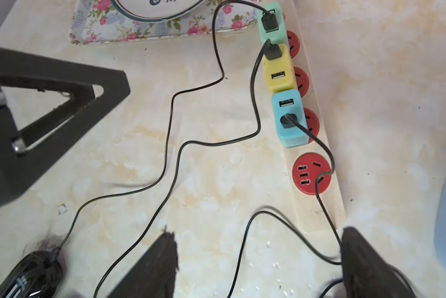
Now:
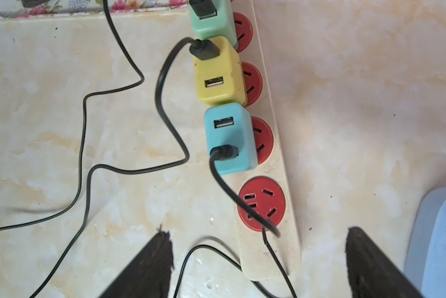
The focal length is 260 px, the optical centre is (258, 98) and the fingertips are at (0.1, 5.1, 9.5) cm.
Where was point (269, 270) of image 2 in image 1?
[321, 225]
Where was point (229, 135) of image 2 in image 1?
[292, 110]
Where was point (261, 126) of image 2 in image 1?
[310, 114]
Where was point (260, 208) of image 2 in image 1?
[311, 176]
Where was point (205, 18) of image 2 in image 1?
[271, 31]
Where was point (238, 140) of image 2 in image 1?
[299, 115]
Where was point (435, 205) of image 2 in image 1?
out of view
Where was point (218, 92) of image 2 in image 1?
[281, 82]
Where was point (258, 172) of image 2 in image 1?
[308, 149]
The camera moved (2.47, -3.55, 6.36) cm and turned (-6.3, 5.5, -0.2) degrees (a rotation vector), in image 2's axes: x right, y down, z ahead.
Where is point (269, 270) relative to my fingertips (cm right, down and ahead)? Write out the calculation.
In image 1: (321, 225)
Lens distortion: small
Corrected for the turn = (321, 225) rotated by (6.3, -5.5, 0.2) degrees = (293, 190)
Parallax in y = 190 - 270 = -80 px
Pixels from centre = 190 - 98 = 92 px
Depth = (focal length * move down - pixels from centre * move ahead) / parallax = (260 * (-3.55) - 92 * 6.36) / (-80) = (-923 - 585.12) / (-80) = -1508.12 / (-80) = 18.9 cm
Right of the camera ~ 0.8 cm
Down from the camera ~ 11.7 cm
Offset = (right, down, depth) - fingertips = (0.8, 11.7, 18.9) - (0.1, 5.1, 9.5) = (0.7, 6.6, 9.4) cm
Between the fingers? no
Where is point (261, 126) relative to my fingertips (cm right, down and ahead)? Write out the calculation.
In image 1: (310, 114)
Lens distortion: small
Corrected for the turn = (310, 114) rotated by (6.3, -5.5, 0.2) degrees = (284, 85)
Parallax in y = 85 - 126 = -41 px
Pixels from centre = 85 - 98 = -13 px
Depth = (focal length * move down - pixels from centre * move ahead) / parallax = (260 * (-3.55) - (-13) * 6.36) / (-41) = (-923 - (-82.68)) / (-41) = -840.32 / (-41) = 20.5 cm
Right of the camera = (x - centre x) * depth / focal length = (261 - 258) * 20.5 / 260 = 0.2 cm
Down from the camera = (y - centre y) * depth / focal length = (126 - 98) * 20.5 / 260 = 2.2 cm
Offset = (right, down, depth) - fingertips = (0.2, 2.2, 20.5) - (0.1, 5.1, 9.5) = (0.1, -2.9, 11.0) cm
Between the fingers? no
